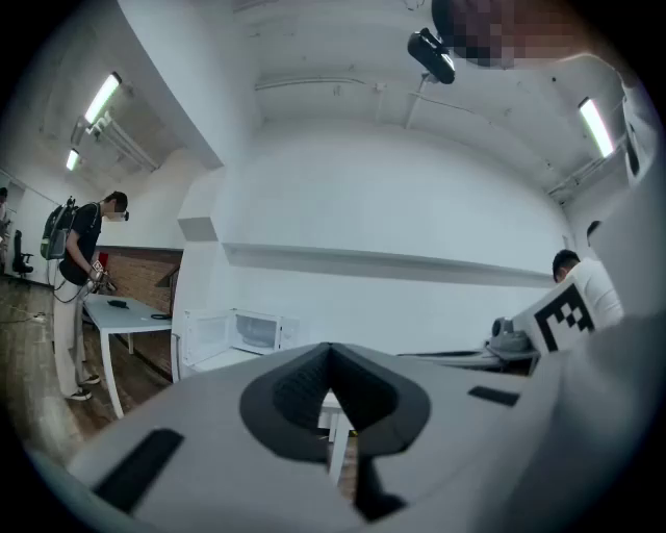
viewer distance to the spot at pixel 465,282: 1.141 m
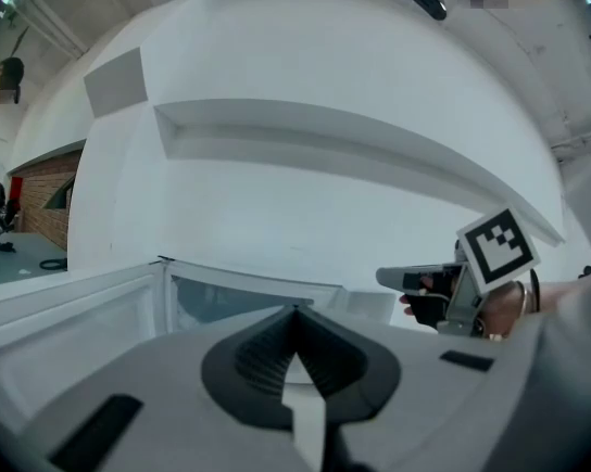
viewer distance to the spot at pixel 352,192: 0.580 m
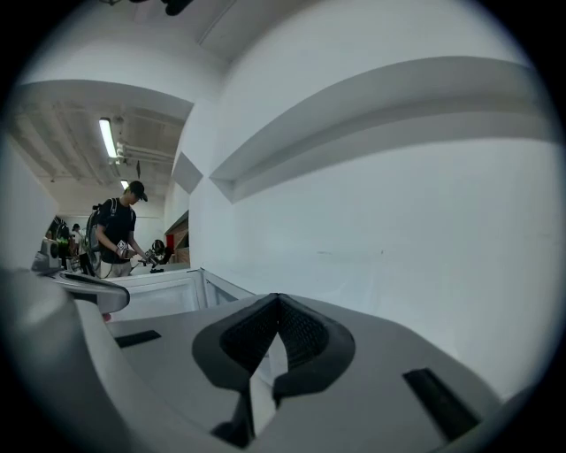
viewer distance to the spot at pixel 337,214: 0.402 m
